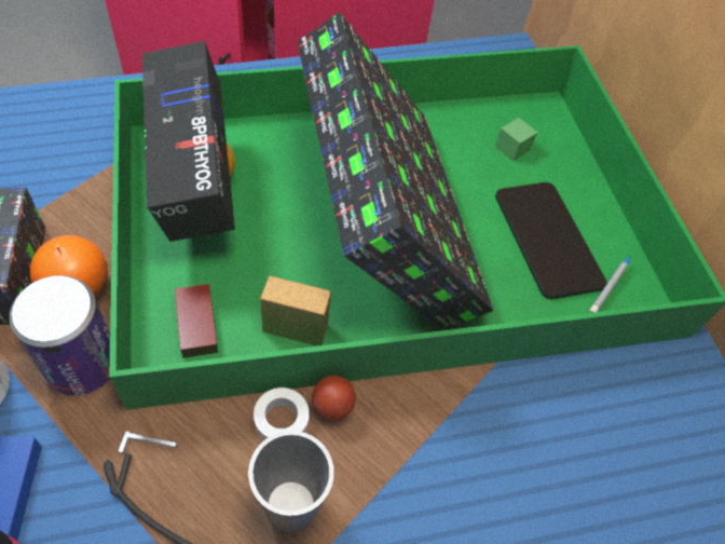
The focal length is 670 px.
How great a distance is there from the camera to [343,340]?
0.709 m

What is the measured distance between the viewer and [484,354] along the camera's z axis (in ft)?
2.273

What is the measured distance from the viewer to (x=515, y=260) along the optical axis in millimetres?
789

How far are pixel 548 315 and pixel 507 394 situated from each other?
0.358ft

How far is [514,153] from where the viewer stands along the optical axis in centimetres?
87.1

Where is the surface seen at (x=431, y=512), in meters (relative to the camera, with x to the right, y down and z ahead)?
(0.062, 0.220, 0.621)

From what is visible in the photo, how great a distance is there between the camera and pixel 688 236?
736mm

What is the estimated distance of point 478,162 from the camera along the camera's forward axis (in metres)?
0.874

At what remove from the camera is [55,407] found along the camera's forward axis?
0.640m

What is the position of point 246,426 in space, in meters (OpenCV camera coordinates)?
(-0.113, 0.151, 0.648)

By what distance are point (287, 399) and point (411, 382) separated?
130mm

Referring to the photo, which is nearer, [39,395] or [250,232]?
[39,395]

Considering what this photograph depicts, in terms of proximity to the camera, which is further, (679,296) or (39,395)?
(679,296)

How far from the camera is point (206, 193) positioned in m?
0.641

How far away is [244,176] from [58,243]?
24.5 centimetres

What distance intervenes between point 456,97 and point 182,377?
552 mm
